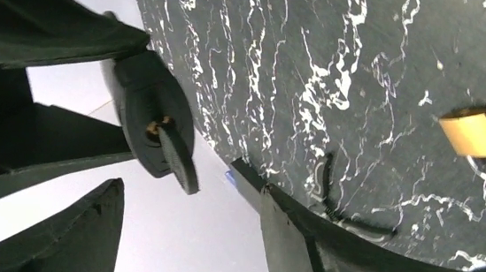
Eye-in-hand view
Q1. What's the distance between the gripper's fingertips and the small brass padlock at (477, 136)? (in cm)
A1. 21.4

